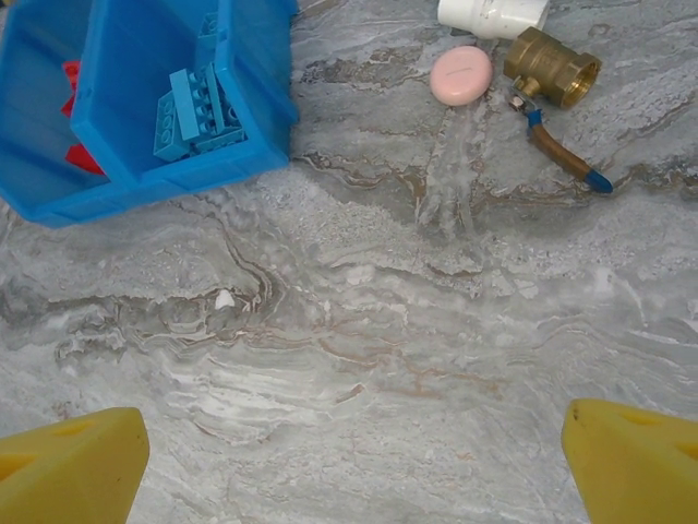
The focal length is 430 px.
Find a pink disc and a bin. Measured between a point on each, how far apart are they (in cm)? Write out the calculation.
Pink disc: at (462, 74), depth ≈ 33.3 cm
Bin: at (164, 180), depth ≈ 38.2 cm
Difference in the image plane ≈ 26.7 cm
Depth difference = 38.2 - 33.3 = 4.9 cm
Total distance = sqrt(difference in the image plane^2 + depth difference^2) = sqrt(26.7^2 + 4.9^2) = 27.1 cm
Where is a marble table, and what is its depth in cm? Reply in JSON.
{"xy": [382, 328], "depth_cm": 32.4}
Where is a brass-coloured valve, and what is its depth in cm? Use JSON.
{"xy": [552, 69], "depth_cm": 29.1}
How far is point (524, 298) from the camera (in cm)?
29.1
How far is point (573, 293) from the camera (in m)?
0.280
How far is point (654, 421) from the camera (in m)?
0.077
